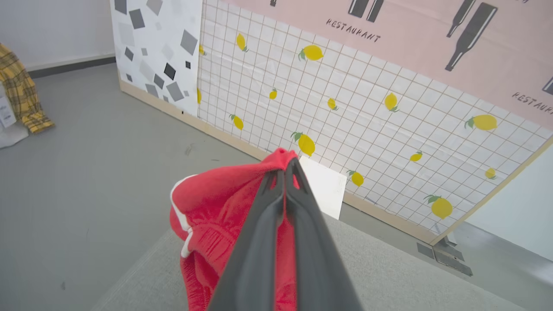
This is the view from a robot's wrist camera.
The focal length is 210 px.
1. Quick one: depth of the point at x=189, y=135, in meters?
Depth: 1.086 m.
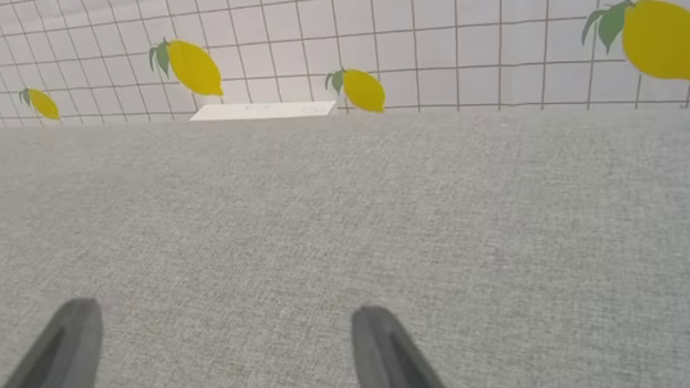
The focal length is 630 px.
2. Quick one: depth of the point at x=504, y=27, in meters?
Depth: 0.802 m.
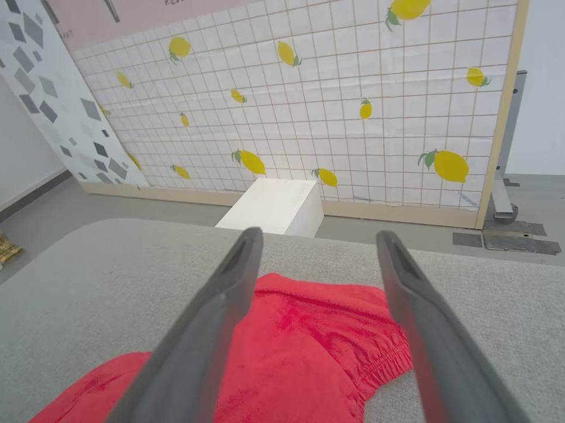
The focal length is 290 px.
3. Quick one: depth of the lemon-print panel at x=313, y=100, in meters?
Depth: 0.733 m.
